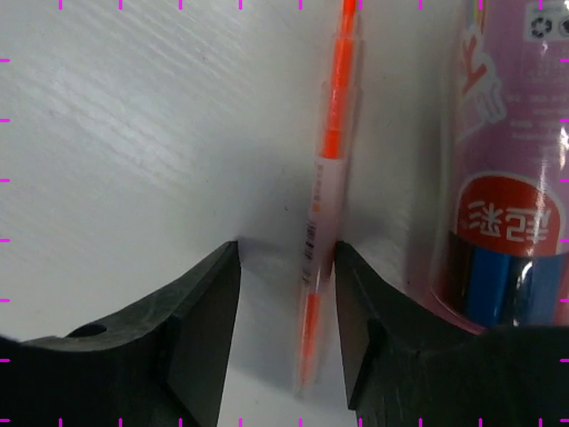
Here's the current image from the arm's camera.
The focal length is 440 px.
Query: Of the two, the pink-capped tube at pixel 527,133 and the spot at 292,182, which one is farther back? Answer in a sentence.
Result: Of the pink-capped tube at pixel 527,133 and the spot at 292,182, the camera is farther from the spot at 292,182.
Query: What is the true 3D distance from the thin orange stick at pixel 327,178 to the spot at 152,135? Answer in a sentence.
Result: Measured point to point, the thin orange stick at pixel 327,178 and the spot at 152,135 are 0.055 metres apart.
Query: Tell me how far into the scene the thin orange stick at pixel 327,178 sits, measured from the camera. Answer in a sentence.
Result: The scene depth at the thin orange stick at pixel 327,178 is 0.137 metres.
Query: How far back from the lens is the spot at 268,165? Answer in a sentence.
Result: Looking through the camera, the spot at 268,165 is about 0.136 metres away.
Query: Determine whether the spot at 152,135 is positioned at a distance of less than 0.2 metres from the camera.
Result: yes
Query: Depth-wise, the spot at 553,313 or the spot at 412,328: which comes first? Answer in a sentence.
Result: Of the spot at 553,313 and the spot at 412,328, the camera is closer to the spot at 412,328.
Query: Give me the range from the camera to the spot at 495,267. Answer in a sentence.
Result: The spot at 495,267 is at a depth of 0.104 metres.
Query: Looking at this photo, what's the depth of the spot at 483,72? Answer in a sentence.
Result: From the lens, the spot at 483,72 is about 0.089 metres away.
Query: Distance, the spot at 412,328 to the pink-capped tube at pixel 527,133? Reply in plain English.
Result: Straight-line distance, the spot at 412,328 to the pink-capped tube at pixel 527,133: 0.047 metres.
